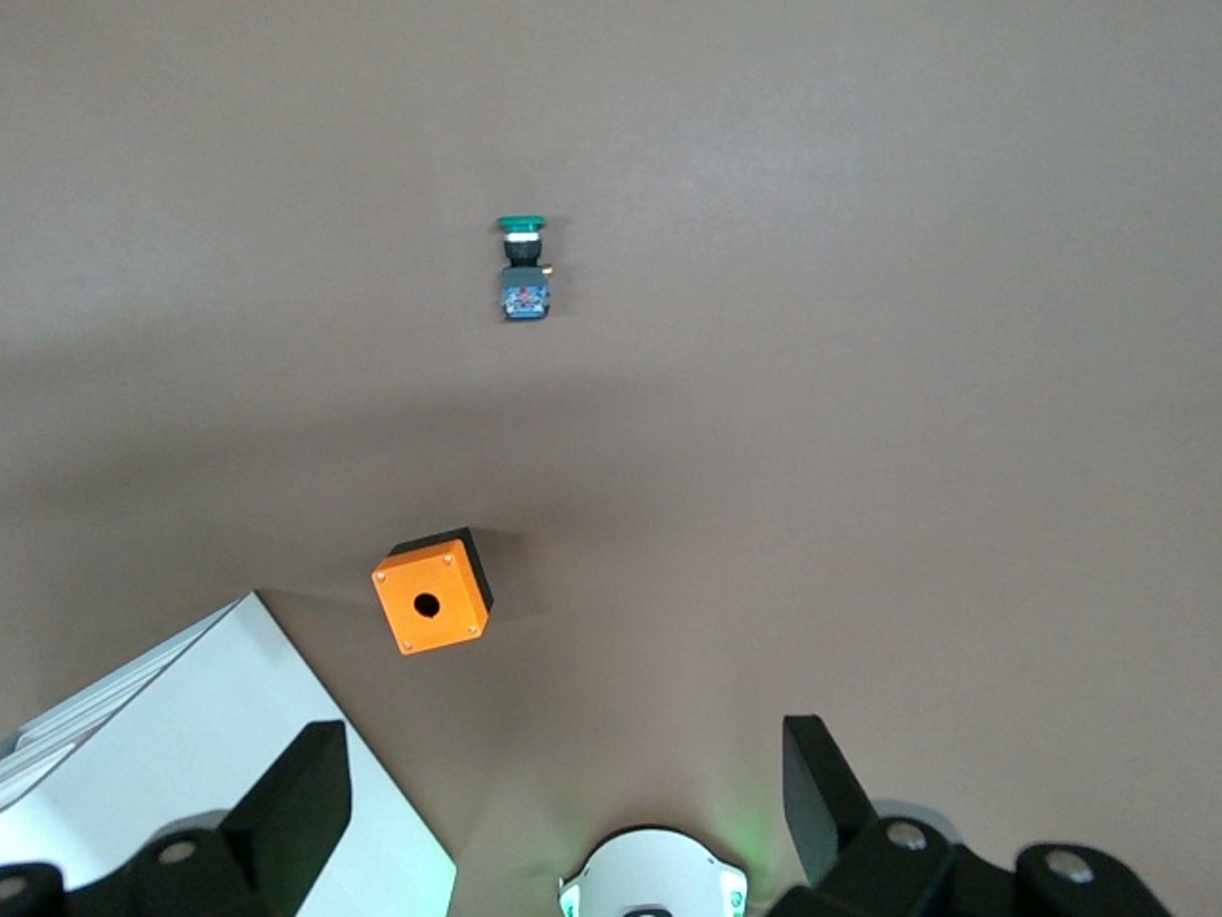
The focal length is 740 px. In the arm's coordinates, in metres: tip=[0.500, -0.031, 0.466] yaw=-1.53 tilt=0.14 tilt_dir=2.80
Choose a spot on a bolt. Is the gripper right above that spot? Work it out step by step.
Bolt: pixel (1066, 864)
Going straight down, the gripper lands at: (625, 394)
Error right in the picture ≈ 0.072 m
Error up in the picture ≈ 0.024 m (measured in the arm's xy plane; from this camera angle, the point appears below the landing spot)
Picture right, in the arm's axes = (cos(yaw), sin(yaw)) = (cos(-1.53), sin(-1.53)) = (0.041, -0.999)
Picture up, in the arm's axes = (-sin(yaw), cos(yaw)) = (0.999, 0.041)
Move = error right × picture right + error up × picture up = 0.072 × (0.041, -0.999) + 0.024 × (0.999, 0.041) = (0.027, -0.071) m
Goal = tip + move = (0.500, -0.031) + (0.027, -0.071) = (0.527, -0.102) m
Length of the move = √(0.027² + (-0.071)²) = 0.076 m
Lined up (within 0.02 m)? 0.076 ≥ 0.02, so no
